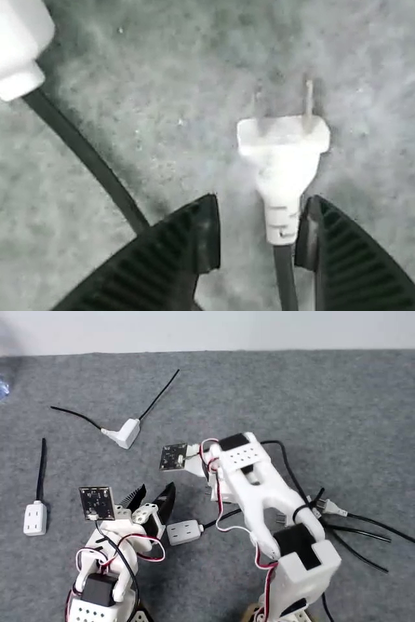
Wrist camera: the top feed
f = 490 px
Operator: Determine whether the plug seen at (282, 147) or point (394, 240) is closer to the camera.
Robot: the plug seen at (282, 147)
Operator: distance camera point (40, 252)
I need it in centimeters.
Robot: 16.5 centimeters
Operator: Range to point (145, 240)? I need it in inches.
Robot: 4.3 inches
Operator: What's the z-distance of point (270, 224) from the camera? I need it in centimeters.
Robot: 15.3 centimeters
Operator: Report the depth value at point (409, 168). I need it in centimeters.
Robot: 15.1 centimeters
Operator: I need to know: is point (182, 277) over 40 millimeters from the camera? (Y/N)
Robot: Y
